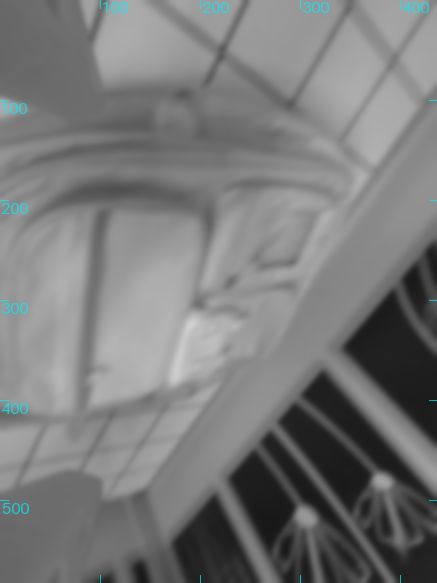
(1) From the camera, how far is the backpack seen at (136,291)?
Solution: about 29.4 centimeters
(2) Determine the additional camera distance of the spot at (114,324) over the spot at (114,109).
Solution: about 4.9 centimeters
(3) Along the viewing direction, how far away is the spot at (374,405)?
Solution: about 51.1 centimeters
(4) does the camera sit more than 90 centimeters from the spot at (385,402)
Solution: nope
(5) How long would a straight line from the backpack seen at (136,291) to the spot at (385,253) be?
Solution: about 39.3 centimeters
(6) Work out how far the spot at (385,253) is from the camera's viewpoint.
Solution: about 52.5 centimeters
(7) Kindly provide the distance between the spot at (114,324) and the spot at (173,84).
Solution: about 21.1 centimeters
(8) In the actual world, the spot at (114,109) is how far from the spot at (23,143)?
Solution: about 6.8 centimeters
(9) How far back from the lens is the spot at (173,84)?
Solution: about 30.5 centimeters
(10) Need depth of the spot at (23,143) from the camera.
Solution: about 22.8 centimeters
